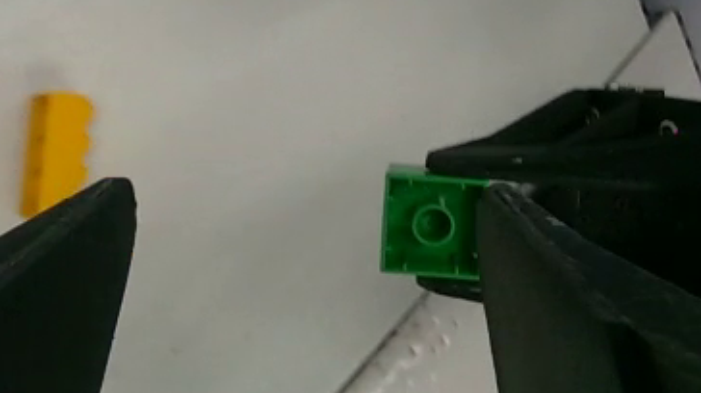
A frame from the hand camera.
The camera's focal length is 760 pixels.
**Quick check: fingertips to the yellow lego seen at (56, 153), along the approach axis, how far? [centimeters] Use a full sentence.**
Measured along the approach axis, the fingertips are short of the yellow lego seen at (56, 153) by 13.3 cm.

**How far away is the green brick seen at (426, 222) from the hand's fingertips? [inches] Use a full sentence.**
The green brick seen at (426, 222) sits 3.7 in from the gripper's fingertips.

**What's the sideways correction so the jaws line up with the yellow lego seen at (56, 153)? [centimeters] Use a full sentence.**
The side offset from the fingertips to the yellow lego seen at (56, 153) works out to 12.6 cm left.

